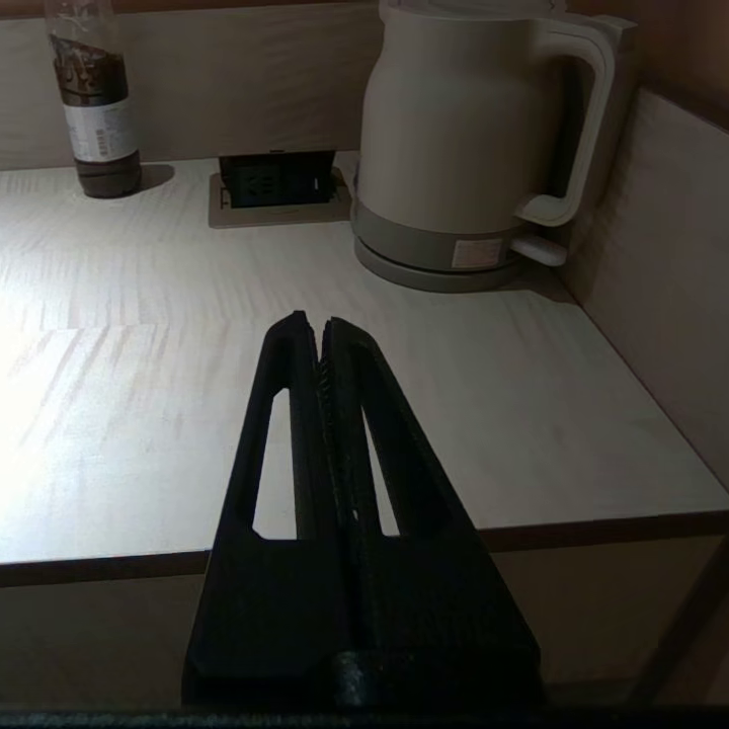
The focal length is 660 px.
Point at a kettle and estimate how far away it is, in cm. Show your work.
Location: (456, 209)
Opposite edges: (361, 133), (608, 164)
Size in the image = √((608 - 361)² + (164 - 133)²) = 249 px
Actual size ≈ 17.1 cm
Depth = focal length · actual size / size in the image = 660 · 17.1 / 249 = 45.3 cm
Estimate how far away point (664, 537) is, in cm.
34.4
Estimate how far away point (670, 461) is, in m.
0.36
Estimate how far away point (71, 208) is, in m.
0.64
